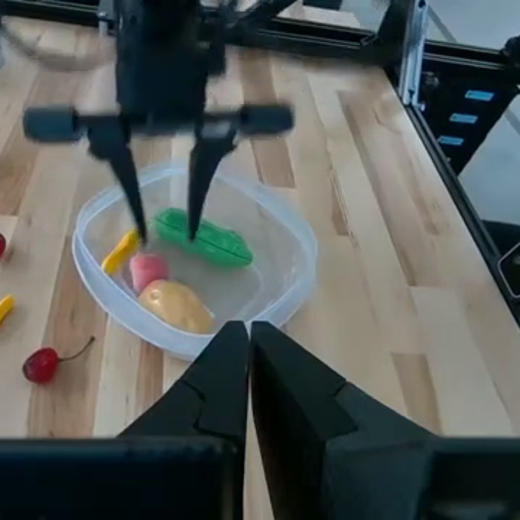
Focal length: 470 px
(1) Which direction, left or right in the image, do you nudge the tupperware to move it farther from the tan potato?
Solution: Right
(2) Reading this image like a line of Arabic text, which would you reach first, the tupperware or the pink fruit @ (148, 270)?
Solution: The tupperware
(3) Would pulling the pink fruit @ (148, 270) to the left bring it closer to the centre of the photo?
Solution: No
(4) If you were moving the tan potato instead, would you move it left or right, as the camera sees it, to put it dead centre?
Solution: Right
